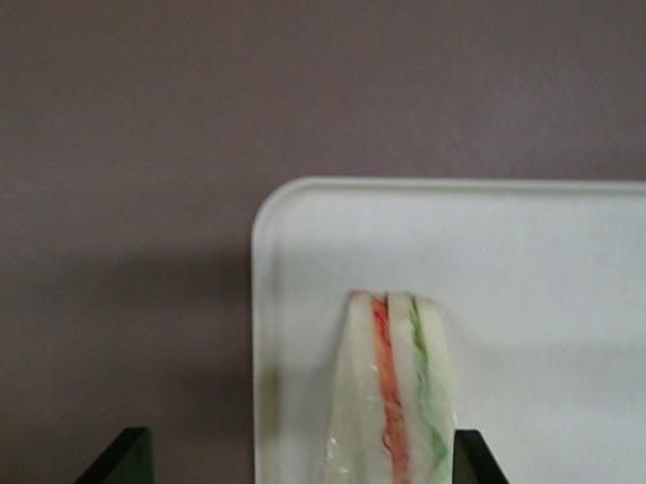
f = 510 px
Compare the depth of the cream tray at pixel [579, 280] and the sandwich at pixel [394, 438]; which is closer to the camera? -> sandwich
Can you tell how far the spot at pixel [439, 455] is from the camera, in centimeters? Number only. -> 22.6
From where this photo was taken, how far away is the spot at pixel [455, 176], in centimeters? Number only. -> 27.5
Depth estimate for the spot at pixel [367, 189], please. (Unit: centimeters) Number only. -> 27.6
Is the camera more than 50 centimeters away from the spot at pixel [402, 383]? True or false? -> false
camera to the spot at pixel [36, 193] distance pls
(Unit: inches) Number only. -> 11.6
